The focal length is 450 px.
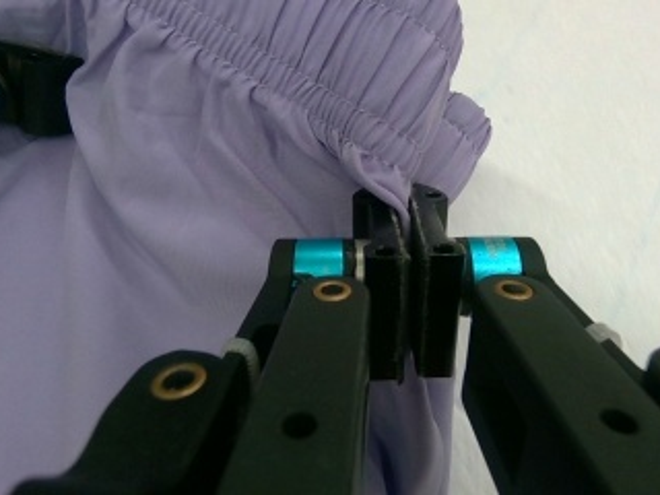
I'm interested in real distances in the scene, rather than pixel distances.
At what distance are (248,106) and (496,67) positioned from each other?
118 mm

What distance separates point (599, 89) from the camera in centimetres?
16.9

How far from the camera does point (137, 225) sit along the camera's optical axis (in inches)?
5.02

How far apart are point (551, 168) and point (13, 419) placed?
0.601 feet

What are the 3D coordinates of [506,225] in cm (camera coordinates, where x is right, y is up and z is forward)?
(6.0, 0.7, 14.8)

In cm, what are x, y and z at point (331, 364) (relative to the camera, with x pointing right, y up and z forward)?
(0.0, -1.5, 5.9)

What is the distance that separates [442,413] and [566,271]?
0.068 meters

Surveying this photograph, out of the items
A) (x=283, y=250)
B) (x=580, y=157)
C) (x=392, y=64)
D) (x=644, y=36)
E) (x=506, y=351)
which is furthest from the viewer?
(x=644, y=36)

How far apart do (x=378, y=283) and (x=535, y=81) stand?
0.140 m

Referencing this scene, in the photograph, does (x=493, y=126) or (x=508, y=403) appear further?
(x=493, y=126)

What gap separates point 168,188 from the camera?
0.425ft

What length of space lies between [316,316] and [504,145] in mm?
127

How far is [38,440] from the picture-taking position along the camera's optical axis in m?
0.122

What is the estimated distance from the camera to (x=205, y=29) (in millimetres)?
123

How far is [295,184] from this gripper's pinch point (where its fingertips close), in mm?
36

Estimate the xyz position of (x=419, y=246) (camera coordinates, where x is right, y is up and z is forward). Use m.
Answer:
(0.018, 0.000, 0.086)

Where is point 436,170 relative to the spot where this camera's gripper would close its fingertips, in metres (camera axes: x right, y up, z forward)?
(0.013, 0.028, 0.012)

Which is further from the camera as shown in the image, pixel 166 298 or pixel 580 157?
pixel 580 157

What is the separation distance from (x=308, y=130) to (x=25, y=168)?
106mm

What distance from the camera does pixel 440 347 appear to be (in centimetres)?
8.7

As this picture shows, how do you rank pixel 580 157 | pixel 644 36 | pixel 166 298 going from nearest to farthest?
pixel 166 298 → pixel 580 157 → pixel 644 36

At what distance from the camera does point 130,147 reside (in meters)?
0.130

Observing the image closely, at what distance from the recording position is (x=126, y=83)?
13.0 cm

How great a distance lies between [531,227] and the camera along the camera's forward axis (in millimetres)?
146

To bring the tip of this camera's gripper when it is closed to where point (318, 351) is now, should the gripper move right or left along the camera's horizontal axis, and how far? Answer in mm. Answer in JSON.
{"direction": "left", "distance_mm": 18}

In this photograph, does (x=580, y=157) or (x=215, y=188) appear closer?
(x=215, y=188)

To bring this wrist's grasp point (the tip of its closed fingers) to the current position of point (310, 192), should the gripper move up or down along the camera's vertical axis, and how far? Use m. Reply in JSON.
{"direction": "up", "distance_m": 0.021}
